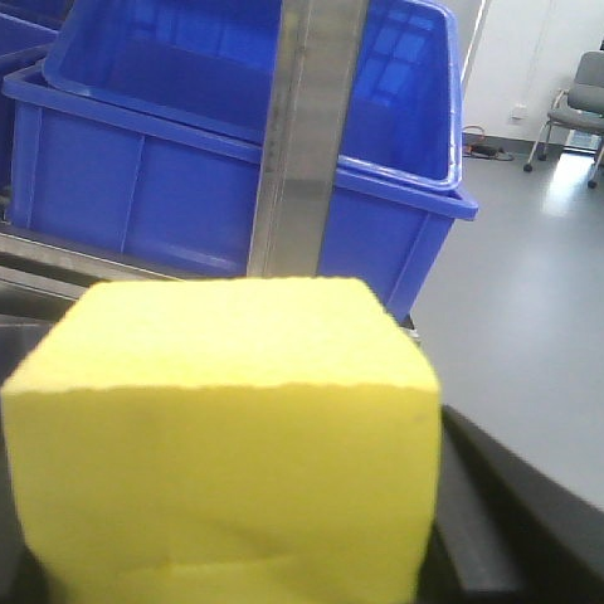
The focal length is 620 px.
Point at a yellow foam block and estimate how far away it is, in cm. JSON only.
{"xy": [228, 439], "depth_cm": 7.5}
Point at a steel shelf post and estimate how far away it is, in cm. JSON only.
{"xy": [308, 125], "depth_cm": 50.7}
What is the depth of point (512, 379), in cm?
198.0
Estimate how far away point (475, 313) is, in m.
2.343
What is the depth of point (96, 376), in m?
0.076
